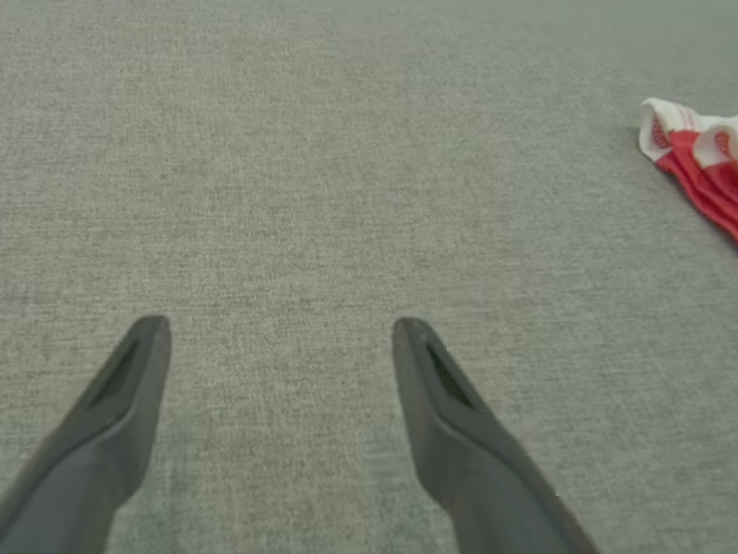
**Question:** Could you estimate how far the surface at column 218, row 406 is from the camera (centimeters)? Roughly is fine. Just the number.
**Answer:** 12

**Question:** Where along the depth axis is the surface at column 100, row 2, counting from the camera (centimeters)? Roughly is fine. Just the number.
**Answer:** 24

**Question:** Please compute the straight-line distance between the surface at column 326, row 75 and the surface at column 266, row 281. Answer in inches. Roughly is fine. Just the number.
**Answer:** 4

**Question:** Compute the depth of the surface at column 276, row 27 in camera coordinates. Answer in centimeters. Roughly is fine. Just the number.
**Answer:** 25

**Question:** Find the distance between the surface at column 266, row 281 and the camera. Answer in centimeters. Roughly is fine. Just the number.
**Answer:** 15

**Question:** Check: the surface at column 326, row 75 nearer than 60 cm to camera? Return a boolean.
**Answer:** true

